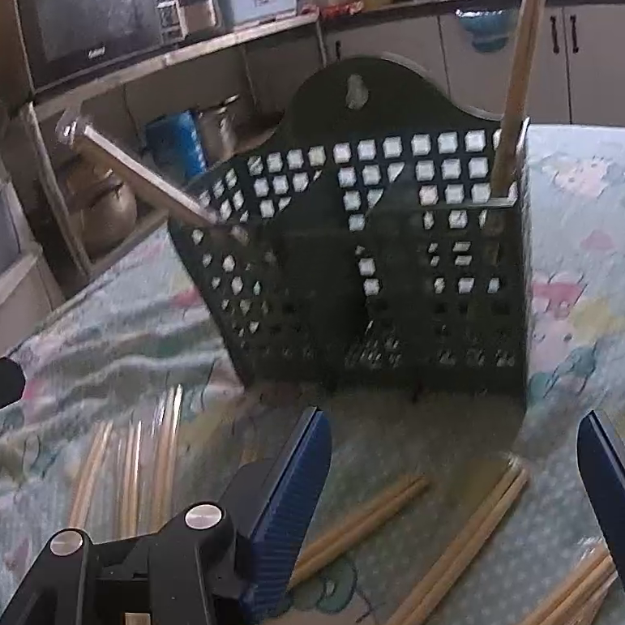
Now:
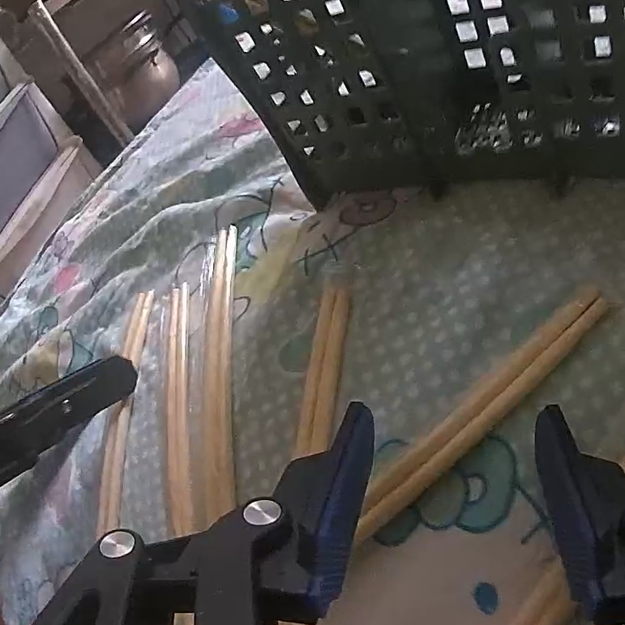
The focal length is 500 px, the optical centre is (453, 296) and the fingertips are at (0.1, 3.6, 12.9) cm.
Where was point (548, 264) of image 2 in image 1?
[396, 450]
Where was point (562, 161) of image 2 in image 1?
[419, 377]
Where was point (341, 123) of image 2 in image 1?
[266, 332]
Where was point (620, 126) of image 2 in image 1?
[455, 359]
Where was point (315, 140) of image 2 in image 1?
[247, 338]
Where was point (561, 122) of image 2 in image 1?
[415, 353]
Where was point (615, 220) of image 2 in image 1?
[448, 423]
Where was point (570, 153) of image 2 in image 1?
[424, 373]
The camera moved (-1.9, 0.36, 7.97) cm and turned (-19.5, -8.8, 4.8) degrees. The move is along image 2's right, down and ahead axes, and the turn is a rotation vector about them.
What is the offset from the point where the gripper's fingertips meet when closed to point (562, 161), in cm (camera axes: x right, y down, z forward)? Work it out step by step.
Match in image 1: (419, 377)
Lens distortion: too large to triangulate
Estimated depth ≈ 17.3 cm
Right of the camera ≈ 3.9 cm
Down from the camera ≈ -4.9 cm
From the fingertips = (right, down, depth) - fingertips = (3.9, -4.9, 17.3) - (0.1, 3.6, 12.9) = (3.8, -8.5, 4.4) cm
Between the fingers? no
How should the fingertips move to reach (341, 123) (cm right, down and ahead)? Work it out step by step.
Match in image 1: (266, 332)
Lens distortion: too large to triangulate
Estimated depth ≈ 18.0 cm
Right of the camera ≈ -4.3 cm
Down from the camera ≈ -6.6 cm
From the fingertips = (right, down, depth) - fingertips = (-4.3, -6.6, 18.0) - (0.1, 3.6, 12.9) = (-4.4, -10.2, 5.1) cm
Between the fingers? no
